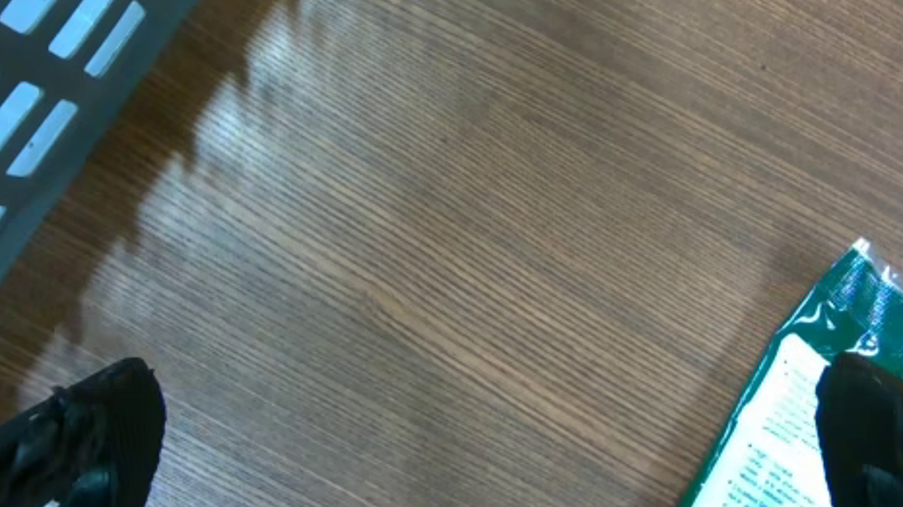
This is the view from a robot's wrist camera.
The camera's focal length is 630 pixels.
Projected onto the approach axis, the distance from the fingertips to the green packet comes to 5.0 inches.
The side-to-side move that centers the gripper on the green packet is 5.8 inches right.
